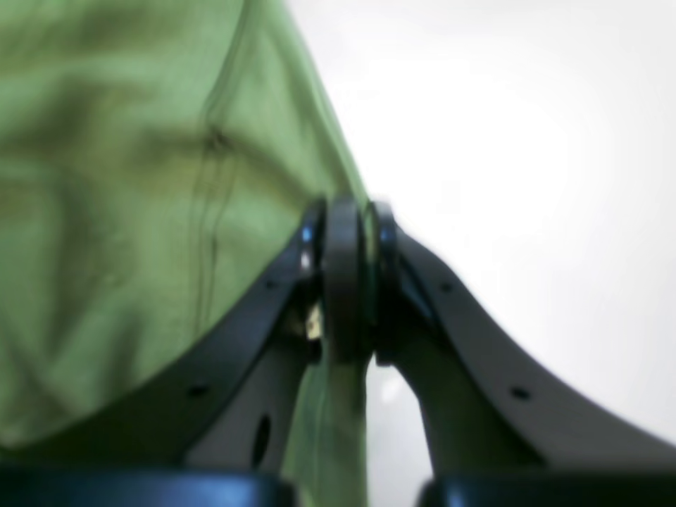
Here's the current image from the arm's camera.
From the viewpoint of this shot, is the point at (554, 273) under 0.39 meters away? Yes
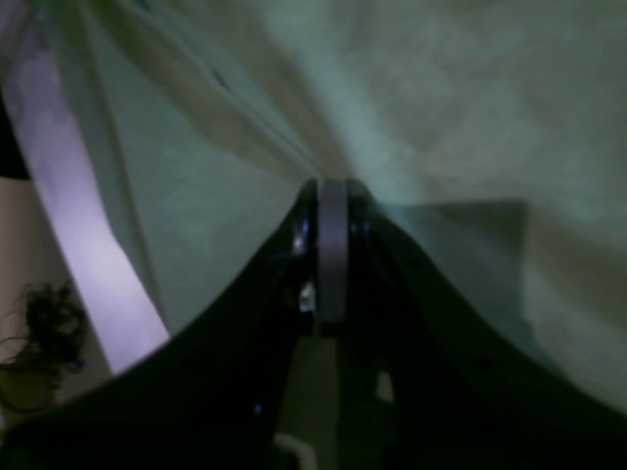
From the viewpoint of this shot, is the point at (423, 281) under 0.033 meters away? No
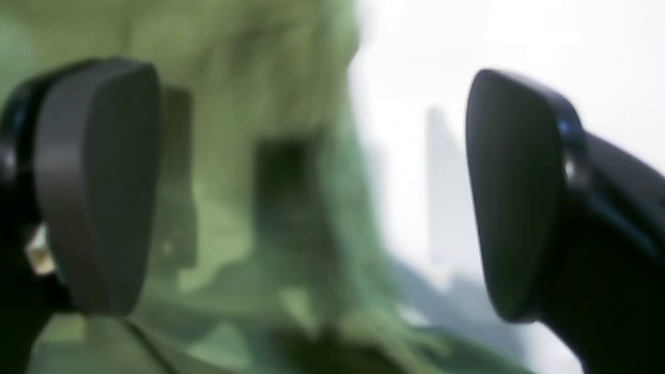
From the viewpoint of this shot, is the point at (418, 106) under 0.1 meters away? No
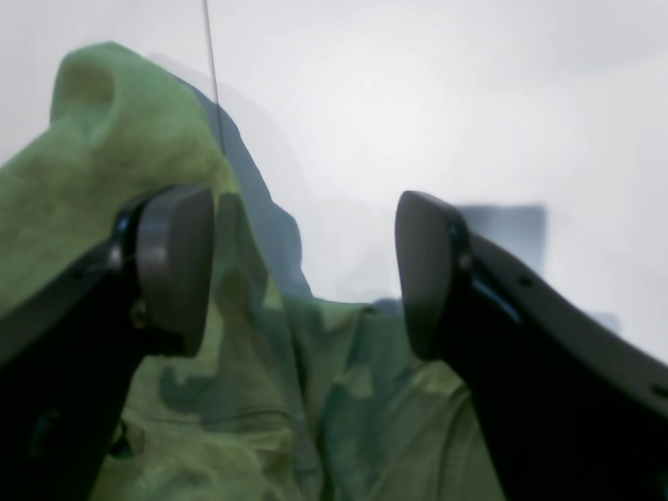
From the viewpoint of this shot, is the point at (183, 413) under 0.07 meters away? No
